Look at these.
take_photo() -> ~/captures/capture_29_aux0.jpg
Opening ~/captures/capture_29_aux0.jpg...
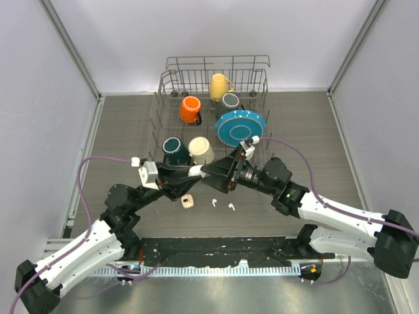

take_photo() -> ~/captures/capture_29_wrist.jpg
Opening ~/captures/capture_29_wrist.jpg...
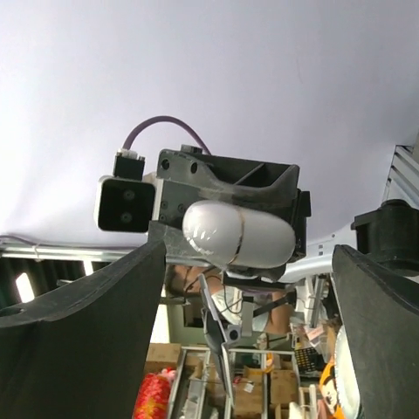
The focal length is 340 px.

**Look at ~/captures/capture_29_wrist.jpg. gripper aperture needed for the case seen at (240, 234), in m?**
The case seen at (240, 234) is roughly 0.027 metres across.

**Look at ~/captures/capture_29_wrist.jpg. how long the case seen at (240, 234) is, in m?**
The longest side of the case seen at (240, 234) is approximately 0.047 metres.

